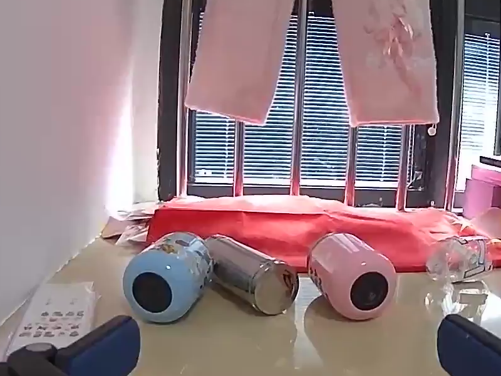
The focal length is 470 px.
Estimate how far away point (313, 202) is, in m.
1.013
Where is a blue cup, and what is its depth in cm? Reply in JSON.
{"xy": [163, 281], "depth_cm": 46.9}
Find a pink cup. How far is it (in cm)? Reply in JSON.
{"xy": [351, 283], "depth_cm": 51.1}
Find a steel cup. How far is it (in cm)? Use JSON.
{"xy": [254, 281], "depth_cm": 51.7}
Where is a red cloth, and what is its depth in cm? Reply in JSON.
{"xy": [260, 228], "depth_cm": 81.4}
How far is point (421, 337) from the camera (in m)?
0.481
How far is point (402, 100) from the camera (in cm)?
96.7
